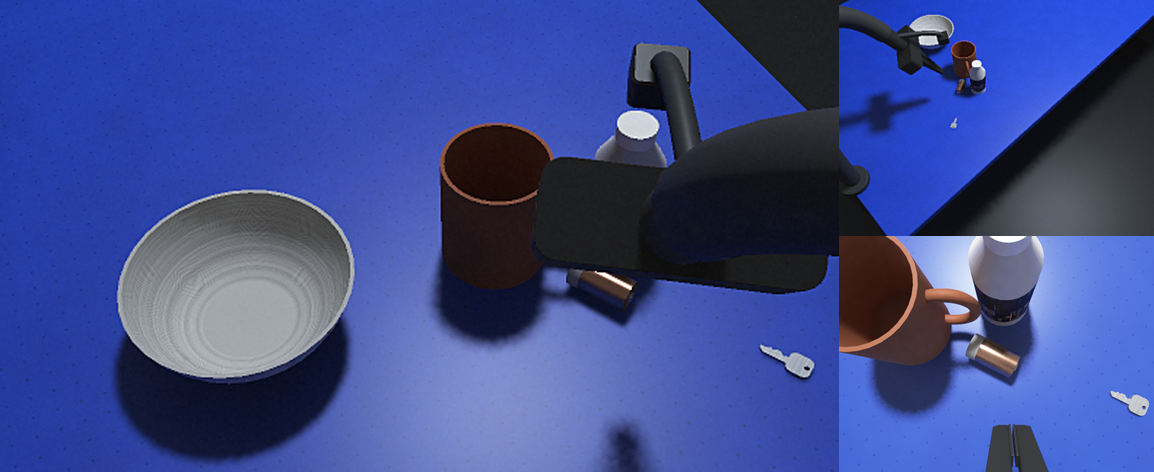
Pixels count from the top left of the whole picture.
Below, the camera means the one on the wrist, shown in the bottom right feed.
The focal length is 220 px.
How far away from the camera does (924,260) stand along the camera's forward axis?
25.2cm

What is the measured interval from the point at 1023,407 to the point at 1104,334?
0.12 meters

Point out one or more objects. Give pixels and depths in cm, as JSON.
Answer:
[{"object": "bottle", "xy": [1005, 275], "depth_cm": 14.2}, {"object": "key", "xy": [1133, 403], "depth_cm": 22.4}, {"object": "battery", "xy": [992, 355], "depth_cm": 21.0}, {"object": "mug", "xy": [886, 300], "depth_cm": 24.1}]

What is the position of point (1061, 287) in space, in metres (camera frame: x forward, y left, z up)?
(0.246, -0.072, 0.075)

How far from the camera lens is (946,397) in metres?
0.23

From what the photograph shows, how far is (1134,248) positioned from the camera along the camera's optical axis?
25.1 centimetres

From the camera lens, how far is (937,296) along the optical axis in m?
0.15

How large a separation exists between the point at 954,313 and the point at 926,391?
0.09 meters

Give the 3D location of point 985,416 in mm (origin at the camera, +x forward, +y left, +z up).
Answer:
(228, 11, -64)

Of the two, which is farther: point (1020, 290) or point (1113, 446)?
point (1113, 446)

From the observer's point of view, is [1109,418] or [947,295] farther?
[1109,418]

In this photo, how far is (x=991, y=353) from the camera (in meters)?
0.21

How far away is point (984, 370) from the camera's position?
235mm

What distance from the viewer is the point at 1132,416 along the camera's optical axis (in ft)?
0.74

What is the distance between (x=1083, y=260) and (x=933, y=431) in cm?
24.9

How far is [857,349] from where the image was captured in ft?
0.45

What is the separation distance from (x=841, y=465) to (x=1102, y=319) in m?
0.31

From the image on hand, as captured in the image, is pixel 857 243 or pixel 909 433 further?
pixel 909 433
